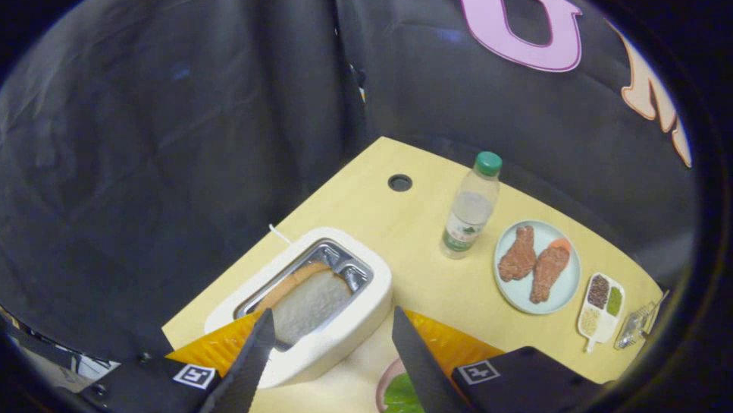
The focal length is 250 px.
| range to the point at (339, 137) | 28.3 in |
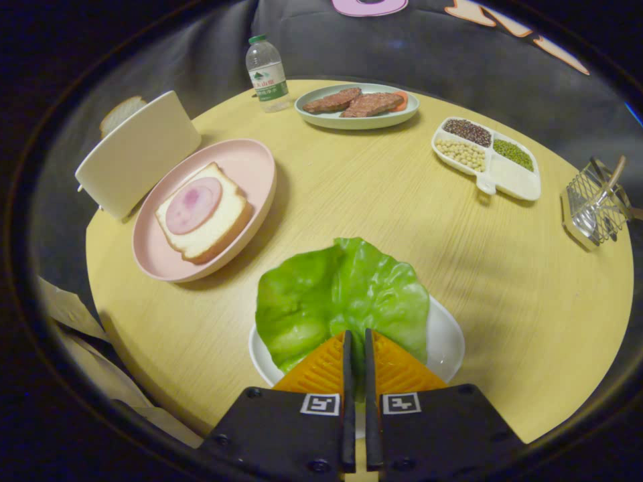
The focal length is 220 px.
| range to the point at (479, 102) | 12.3 in |
